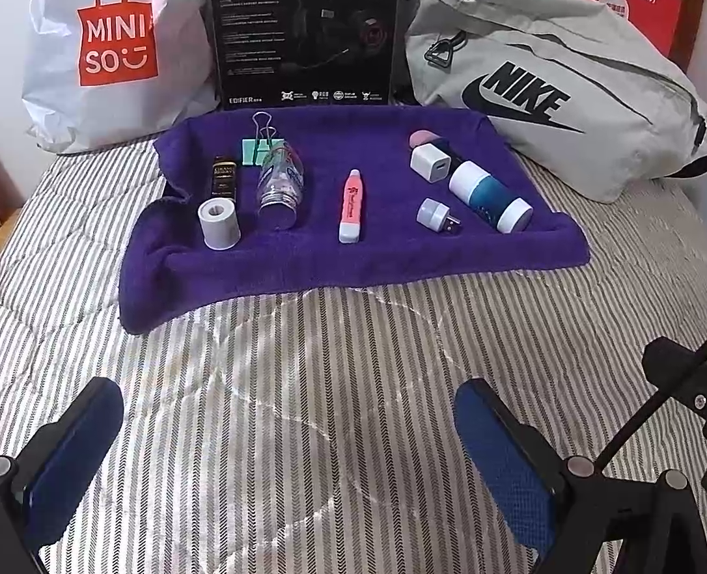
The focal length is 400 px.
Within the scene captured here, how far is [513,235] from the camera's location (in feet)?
0.971

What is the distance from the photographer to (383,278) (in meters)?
0.295

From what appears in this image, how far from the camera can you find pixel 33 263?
0.927 feet

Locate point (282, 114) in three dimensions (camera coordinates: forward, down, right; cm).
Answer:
(39.0, -18.3, -7.1)

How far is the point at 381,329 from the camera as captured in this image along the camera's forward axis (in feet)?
0.916

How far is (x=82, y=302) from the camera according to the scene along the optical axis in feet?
0.873

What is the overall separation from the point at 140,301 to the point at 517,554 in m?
0.291

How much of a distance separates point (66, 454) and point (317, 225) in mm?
283

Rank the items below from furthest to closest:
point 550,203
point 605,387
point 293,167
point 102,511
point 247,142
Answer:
point 550,203, point 247,142, point 293,167, point 605,387, point 102,511

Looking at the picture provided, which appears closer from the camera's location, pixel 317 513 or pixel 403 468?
pixel 317 513

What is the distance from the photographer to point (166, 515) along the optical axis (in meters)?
0.184

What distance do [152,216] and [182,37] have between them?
22.0 centimetres

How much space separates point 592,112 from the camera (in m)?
0.338

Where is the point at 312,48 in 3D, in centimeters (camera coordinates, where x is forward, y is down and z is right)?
(40.3, -27.6, -3.9)

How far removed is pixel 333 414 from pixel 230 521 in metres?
0.090

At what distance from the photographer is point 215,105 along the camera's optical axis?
1.445 feet

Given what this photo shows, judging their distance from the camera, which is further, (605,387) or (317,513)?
(605,387)

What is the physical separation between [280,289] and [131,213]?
17.6 cm

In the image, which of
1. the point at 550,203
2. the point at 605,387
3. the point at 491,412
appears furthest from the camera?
the point at 550,203

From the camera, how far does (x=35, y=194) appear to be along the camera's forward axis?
342 millimetres

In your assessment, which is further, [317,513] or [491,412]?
[317,513]

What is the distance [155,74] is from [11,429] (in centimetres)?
36.0

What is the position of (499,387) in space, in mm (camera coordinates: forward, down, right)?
(257, 69, 102)
